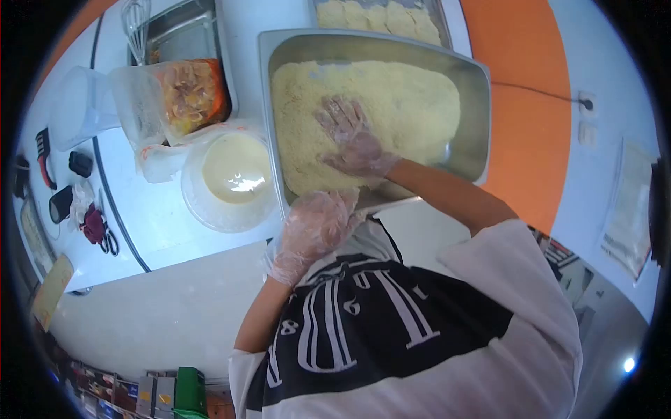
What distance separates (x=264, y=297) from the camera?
0.32 metres

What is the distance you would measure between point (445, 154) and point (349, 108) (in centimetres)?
32.9

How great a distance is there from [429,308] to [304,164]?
34.5 centimetres

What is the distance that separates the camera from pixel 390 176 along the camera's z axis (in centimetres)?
40.4

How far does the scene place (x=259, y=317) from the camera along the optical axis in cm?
31.4

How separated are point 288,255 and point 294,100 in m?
0.29

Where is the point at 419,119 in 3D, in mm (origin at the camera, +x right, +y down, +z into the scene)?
(189, -219, 450)

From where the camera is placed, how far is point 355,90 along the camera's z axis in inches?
16.16

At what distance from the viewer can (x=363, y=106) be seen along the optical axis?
422 millimetres

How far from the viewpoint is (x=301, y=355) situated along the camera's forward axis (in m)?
0.20

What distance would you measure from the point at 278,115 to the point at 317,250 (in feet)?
0.85

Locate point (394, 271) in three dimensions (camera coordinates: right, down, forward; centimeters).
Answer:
(8.7, 9.4, 32.1)

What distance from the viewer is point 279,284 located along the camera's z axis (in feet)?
1.06

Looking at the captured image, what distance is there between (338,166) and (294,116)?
13.3 cm

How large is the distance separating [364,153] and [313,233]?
20.4 centimetres

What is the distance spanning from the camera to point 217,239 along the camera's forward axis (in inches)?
17.76

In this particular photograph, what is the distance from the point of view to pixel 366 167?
43.3 centimetres

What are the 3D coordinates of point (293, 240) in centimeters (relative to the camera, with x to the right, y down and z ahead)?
(-7.0, 4.5, 32.3)
